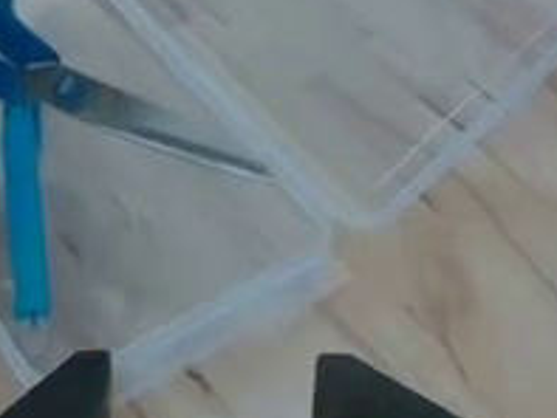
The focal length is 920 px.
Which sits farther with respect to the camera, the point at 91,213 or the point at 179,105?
the point at 179,105

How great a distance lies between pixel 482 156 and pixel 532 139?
0.02 meters

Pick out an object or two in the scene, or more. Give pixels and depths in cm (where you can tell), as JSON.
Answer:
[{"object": "clear supply box", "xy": [154, 266]}, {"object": "blue pen", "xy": [26, 224], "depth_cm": 35.0}]

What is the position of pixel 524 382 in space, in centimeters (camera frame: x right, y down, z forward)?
(8.5, 6.2, 34.1)

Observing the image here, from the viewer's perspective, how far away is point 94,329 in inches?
13.61

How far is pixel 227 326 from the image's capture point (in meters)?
0.35

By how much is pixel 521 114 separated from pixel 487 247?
0.07 meters

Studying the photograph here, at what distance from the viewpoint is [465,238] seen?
0.37 m

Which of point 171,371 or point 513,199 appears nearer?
point 171,371

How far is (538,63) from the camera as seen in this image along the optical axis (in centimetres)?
42.3

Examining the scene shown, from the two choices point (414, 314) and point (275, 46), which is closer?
point (414, 314)

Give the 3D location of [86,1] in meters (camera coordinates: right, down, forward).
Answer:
(-0.094, -0.101, 0.440)

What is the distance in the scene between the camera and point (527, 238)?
374mm

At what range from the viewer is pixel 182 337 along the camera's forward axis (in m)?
0.34

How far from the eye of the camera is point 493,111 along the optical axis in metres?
0.41

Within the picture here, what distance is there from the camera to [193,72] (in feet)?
1.37

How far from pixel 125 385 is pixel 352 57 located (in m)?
0.18

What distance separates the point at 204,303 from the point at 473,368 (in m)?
0.10
